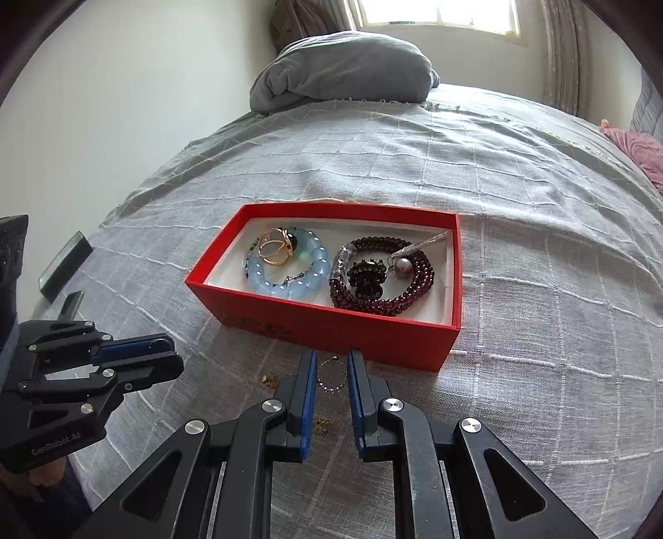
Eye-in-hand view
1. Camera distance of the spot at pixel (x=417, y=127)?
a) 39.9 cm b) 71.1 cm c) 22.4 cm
a
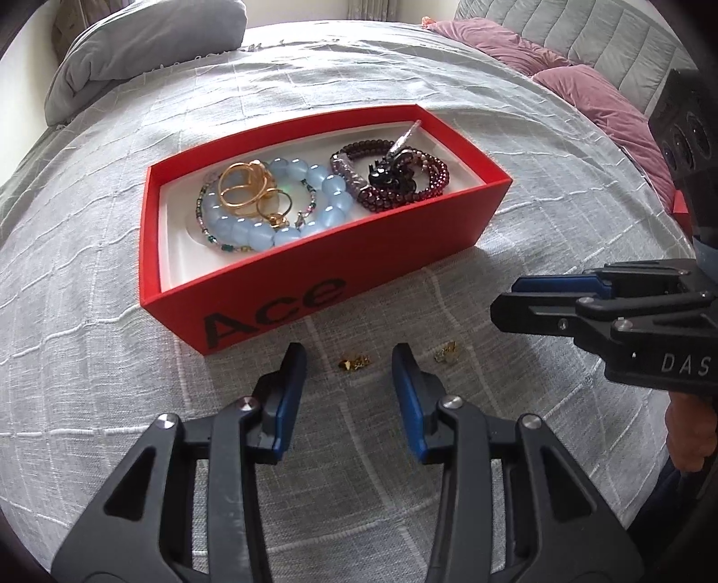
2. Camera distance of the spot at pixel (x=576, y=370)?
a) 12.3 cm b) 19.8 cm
a
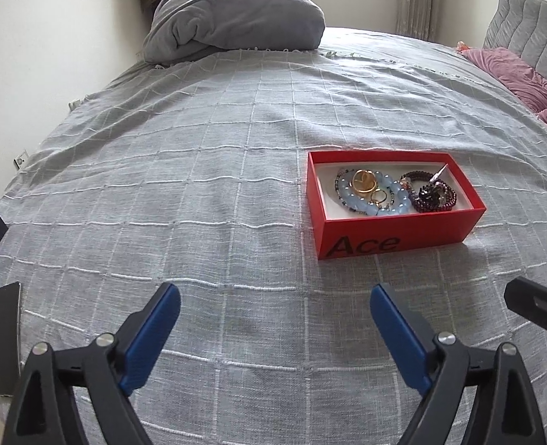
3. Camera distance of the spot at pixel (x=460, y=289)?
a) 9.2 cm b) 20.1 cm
b
